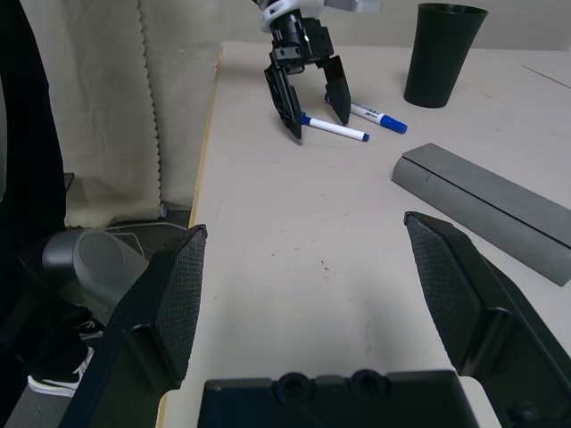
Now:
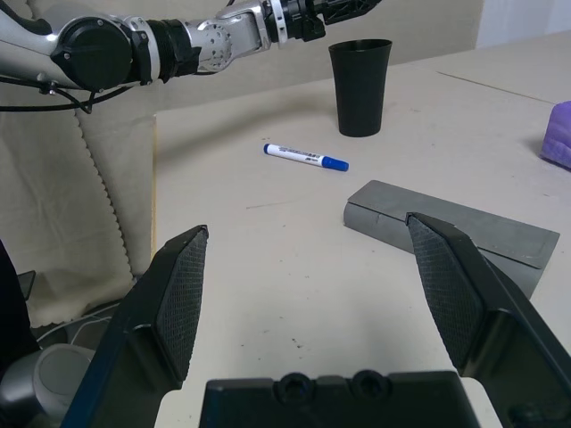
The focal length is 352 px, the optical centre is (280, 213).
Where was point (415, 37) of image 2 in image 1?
[504, 26]
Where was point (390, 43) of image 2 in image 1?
[485, 12]
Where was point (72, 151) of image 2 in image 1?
[131, 66]
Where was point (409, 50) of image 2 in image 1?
[492, 39]
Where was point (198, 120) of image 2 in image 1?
[263, 57]
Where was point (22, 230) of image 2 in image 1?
[70, 132]
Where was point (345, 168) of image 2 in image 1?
[403, 131]
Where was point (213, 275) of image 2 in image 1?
[256, 192]
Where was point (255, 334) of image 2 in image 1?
[288, 249]
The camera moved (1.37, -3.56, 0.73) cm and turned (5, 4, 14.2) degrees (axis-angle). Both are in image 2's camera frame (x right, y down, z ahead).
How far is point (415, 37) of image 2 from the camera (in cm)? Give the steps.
In image 1: (504, 26)
Lens distortion: small
Without the rotation = (504, 26) rotated by (-5, -4, -14.2) degrees = (418, 28)
Disparity in y = 28 − 37 = -9 px, too small to triangulate
Estimated depth ≈ 120.9 cm
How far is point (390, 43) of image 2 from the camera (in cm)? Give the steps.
In image 1: (485, 12)
Lens distortion: small
Without the rotation = (485, 12) rotated by (-5, -4, -14.2) degrees = (398, 19)
Disparity in y = 19 − 43 = -24 px
Pixels from centre = 19 − 213 = -194 px
Depth = (focal length × move down − pixels from centre × move ahead) / disparity = (352 × (-3.56) − (-194) × 0.73) / (-24) = (-1253.12 − (-141.62)) / (-24) = -1111.5 / (-24) = 46.3 cm
